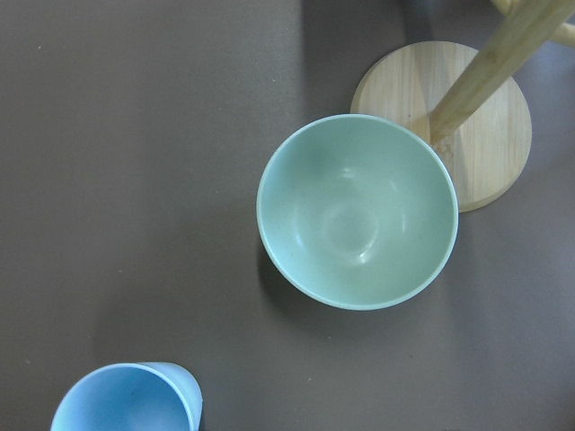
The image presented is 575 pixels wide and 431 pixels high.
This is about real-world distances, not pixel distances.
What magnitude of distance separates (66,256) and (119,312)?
6.1cm

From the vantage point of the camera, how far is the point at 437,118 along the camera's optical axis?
1.056 ft

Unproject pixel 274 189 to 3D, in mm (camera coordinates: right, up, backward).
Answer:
(-10, 18, -290)

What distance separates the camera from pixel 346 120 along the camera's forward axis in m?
0.291

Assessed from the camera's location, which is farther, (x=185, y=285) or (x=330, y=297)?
(x=185, y=285)

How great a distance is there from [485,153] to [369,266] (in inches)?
5.26

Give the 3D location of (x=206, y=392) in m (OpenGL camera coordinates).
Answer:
(-0.060, -0.130, -0.302)

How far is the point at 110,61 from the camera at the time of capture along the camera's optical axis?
0.356 metres

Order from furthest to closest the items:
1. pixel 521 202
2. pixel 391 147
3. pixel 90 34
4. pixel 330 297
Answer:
pixel 90 34
pixel 521 202
pixel 391 147
pixel 330 297

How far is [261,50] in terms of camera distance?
0.361 metres

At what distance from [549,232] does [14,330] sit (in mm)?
420

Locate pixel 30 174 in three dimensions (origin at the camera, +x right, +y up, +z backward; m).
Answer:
(-0.208, 0.032, -0.334)

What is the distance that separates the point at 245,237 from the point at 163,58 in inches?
6.79

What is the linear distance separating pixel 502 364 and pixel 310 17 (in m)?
0.325

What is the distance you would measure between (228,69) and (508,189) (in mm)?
255

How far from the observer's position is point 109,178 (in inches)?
13.17

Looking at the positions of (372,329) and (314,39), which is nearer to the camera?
(372,329)

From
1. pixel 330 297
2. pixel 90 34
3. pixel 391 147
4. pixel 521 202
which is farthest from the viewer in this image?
pixel 90 34

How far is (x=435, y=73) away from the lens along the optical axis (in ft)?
1.141

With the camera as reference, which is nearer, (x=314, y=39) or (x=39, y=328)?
(x=39, y=328)

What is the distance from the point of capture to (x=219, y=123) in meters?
0.346

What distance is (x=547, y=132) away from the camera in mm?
351

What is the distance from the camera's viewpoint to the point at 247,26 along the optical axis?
1.201 ft
